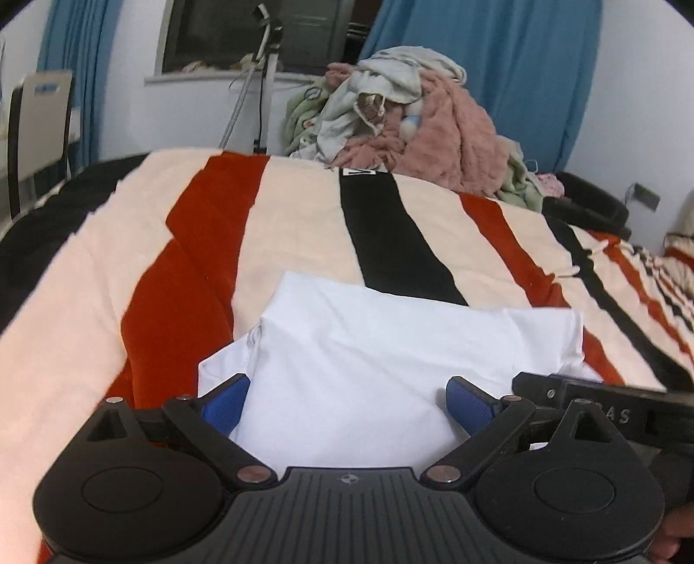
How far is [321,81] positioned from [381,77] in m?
0.28

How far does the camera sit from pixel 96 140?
3.599 feet

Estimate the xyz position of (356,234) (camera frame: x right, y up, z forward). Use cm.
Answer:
(0.8, 8.0, 36.4)

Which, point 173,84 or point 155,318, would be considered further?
point 173,84

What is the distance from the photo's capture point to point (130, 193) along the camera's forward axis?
0.30 m

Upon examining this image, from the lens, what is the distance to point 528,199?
114.9cm

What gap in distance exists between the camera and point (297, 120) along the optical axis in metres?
1.16

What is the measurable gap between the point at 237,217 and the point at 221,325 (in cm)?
17.2

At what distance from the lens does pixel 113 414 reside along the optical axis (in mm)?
74

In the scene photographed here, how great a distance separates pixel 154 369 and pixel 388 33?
5.258 feet

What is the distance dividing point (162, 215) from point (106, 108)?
5.051ft

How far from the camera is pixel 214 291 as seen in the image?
0.773 feet

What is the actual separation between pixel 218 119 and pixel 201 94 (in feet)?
0.53

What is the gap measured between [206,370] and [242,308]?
0.252 feet

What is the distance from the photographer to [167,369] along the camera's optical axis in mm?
165

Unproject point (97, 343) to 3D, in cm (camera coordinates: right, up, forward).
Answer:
(-16.0, -2.5, 15.8)

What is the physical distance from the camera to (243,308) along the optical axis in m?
0.23

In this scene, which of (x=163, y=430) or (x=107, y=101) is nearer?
(x=163, y=430)

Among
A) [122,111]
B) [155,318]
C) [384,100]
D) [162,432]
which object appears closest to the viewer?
[162,432]

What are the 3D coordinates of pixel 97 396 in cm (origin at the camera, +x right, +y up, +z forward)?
(-14.1, -5.1, 13.6)

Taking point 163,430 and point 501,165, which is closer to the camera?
point 163,430

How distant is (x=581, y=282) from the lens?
434 millimetres

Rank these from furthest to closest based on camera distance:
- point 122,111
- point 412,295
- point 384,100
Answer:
point 122,111 → point 384,100 → point 412,295
